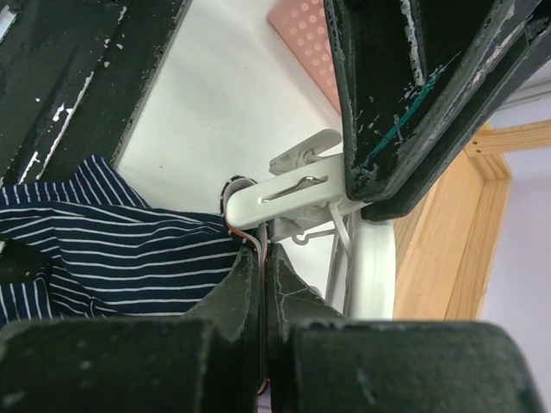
The point at <501, 310> is more remote from the camera than the point at <399, 231> by 18.0 centimeters.
From the viewpoint of this photo, the point at <114, 19> is 30.7 centimeters away.
The point at <399, 231> and the point at <501, 310> sit about 34.2 centimeters from each other.
Comparing the point at <285, 220> and the point at <410, 40>, the more distant object is the point at <285, 220>.
Looking through the camera, the point at <374, 78> is about 11.3 centimeters away.
The point at <322, 279> appears at a camera distance of 44.4 centimeters.
The straight-line distance between the point at <322, 279> and the point at <285, 220> is 32.5 centimeters.
